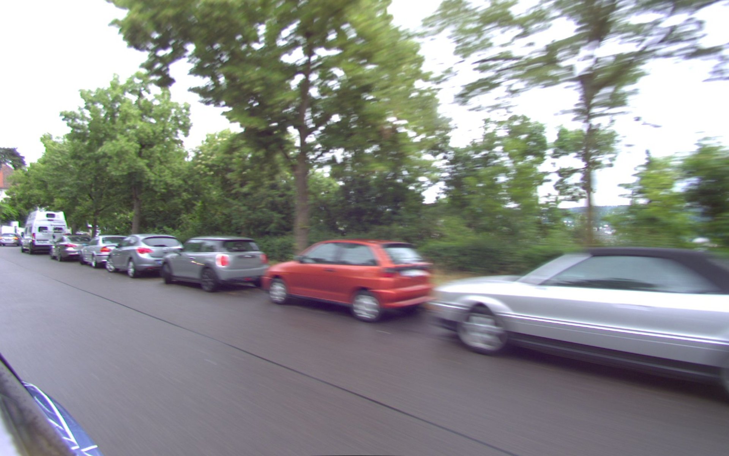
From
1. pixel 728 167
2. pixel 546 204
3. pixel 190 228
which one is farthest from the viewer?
pixel 190 228

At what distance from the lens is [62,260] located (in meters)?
20.3

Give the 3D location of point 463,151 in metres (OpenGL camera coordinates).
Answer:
(4.33, 3.05, -15.70)

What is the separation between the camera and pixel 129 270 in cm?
1291

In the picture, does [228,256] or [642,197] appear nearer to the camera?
[228,256]

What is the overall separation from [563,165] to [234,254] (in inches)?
659

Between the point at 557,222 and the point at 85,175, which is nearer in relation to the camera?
the point at 557,222

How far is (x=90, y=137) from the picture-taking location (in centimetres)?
1970

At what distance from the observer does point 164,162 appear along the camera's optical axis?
803 inches

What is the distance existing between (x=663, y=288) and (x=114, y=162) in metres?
20.7

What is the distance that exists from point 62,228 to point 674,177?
3516cm

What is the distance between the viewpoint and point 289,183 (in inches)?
786

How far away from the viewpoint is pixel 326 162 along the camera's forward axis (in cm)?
1074

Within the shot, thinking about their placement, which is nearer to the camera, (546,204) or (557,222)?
(546,204)

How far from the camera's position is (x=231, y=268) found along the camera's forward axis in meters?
9.69

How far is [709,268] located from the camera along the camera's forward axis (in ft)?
11.5

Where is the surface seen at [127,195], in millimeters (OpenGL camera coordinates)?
(-13366, 1723, -21862)

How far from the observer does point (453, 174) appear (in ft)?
52.2

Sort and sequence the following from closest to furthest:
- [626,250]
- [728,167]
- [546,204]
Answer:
[626,250]
[728,167]
[546,204]

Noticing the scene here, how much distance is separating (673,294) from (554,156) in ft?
57.3

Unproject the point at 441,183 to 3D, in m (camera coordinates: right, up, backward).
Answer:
(3.74, 1.90, -17.14)

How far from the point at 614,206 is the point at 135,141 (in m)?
22.4

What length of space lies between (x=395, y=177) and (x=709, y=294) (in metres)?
13.2
